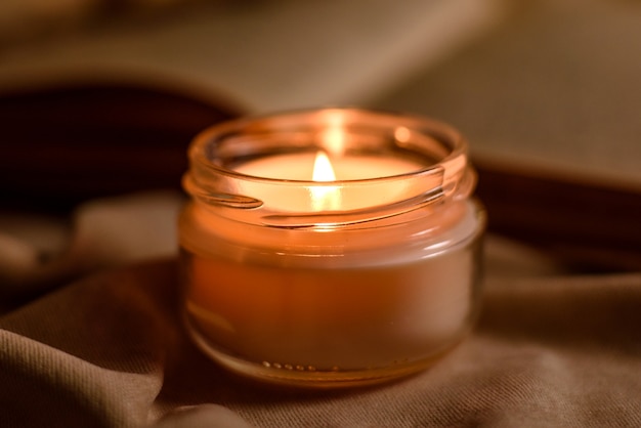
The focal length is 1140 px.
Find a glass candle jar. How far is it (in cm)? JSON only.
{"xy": [329, 246], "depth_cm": 25.6}
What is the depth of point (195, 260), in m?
0.274
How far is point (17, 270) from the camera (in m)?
0.311
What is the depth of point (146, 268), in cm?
30.2
